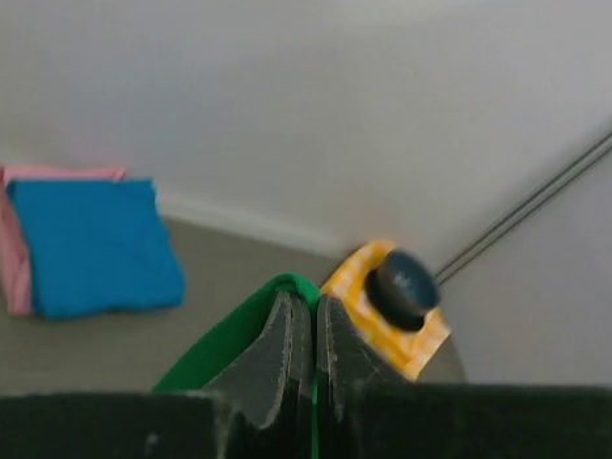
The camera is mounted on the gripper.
Estimate depth: point 198,13. Report lengths in cm. Tell me briefly.
=> Around 64.1 centimeters.
How big is the depth gap between point 378,198 and point 54,358? Report lengths in cm. Tell me briefly.
=> Close to 36.0 centimeters.
Estimate depth: point 66,327. Report lengths in cm. Tell me briefly.
=> That's 63.8 centimeters.
So how far away from us is point 316,50 in this picture? Report lengths in cm. Tell me briefly.
=> 70.9 centimeters from the camera.
Point 326,339 and point 561,172: how much farther off is the second one? Report lengths in cm. Tell me briefly.
=> The gap is 88.6 centimeters.
